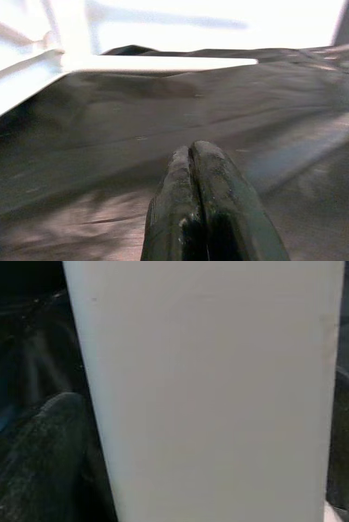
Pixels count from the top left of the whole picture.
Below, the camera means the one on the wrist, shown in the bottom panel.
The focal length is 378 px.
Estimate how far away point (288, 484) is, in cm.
6.6
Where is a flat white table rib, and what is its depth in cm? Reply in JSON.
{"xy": [203, 357], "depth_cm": 6.1}
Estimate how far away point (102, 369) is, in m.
0.063
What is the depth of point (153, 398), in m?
0.064
